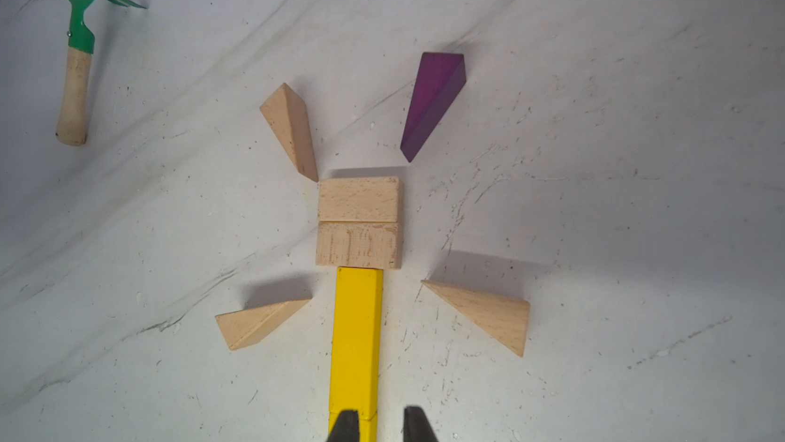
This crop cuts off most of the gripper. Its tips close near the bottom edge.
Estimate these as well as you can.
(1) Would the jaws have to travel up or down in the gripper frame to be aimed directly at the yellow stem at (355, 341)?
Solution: It's down in the gripper's frame.
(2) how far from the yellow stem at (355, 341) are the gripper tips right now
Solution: Distance is 4.9 in.
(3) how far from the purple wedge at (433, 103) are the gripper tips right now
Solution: Distance is 7.2 in.
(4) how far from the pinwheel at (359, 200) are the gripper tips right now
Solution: Distance is 6.0 in.
